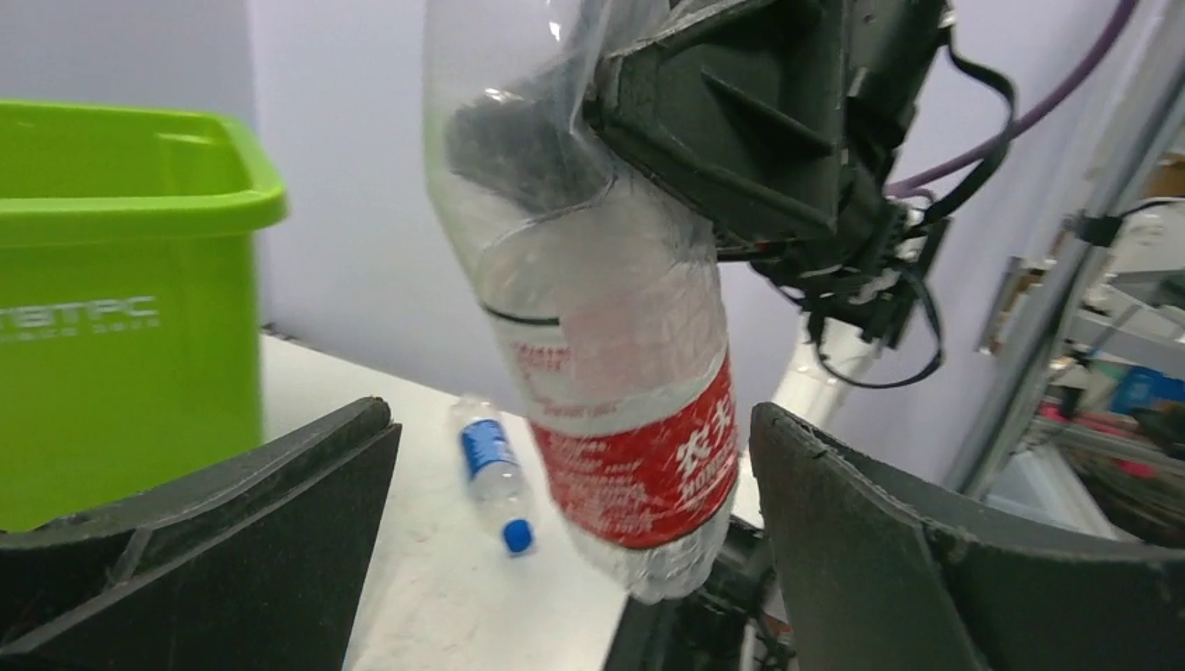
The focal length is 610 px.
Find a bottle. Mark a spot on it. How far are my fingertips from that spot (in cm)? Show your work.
Where the fingertips would meet: at (568, 412), depth ≈ 14.9 cm
Bottle: at (499, 489), depth ≈ 65.2 cm
Ahead = object depth - fingertip depth = 65.2 - 14.9 = 50.3 cm
Right of the fingertips ≈ -9.1 cm
Down from the fingertips ≈ 14.1 cm
Total distance = √(ahead² + right² + down²) = √(50.3² + (-9.1)² + 14.1²) = 53.0 cm
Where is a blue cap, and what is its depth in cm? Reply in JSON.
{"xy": [516, 531], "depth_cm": 61.5}
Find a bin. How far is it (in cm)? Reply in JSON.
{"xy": [101, 248], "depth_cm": 31.5}
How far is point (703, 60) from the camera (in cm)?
12.8
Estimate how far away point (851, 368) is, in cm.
50.0
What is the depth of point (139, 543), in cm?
6.7
